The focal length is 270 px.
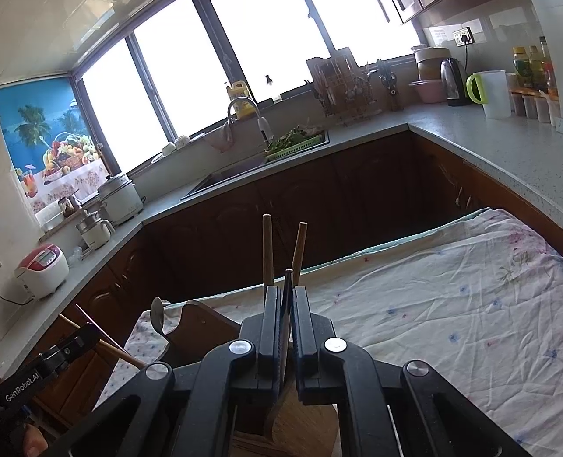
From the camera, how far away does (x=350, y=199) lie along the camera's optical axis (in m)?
1.174

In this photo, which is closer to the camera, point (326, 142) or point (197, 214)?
point (326, 142)

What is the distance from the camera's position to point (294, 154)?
46.52 inches

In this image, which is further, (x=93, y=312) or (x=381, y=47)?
(x=381, y=47)

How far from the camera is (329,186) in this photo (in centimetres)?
115.7

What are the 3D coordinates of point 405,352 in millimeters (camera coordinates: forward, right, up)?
(266, 144, -144)

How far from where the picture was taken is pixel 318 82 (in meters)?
1.293

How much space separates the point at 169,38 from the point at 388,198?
1.900m

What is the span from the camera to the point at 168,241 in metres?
1.416

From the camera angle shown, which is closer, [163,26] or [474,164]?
[474,164]

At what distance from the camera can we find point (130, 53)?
1.576 m

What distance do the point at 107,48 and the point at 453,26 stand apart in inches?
98.13

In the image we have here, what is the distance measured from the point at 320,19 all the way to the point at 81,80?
2096 millimetres

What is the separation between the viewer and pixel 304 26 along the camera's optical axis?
55.76 inches

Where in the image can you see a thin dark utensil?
(286, 295)

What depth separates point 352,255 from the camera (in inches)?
18.15

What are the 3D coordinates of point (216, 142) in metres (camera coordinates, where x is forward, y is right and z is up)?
(1.664, -0.427, 0.558)

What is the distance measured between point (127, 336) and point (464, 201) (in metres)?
1.457
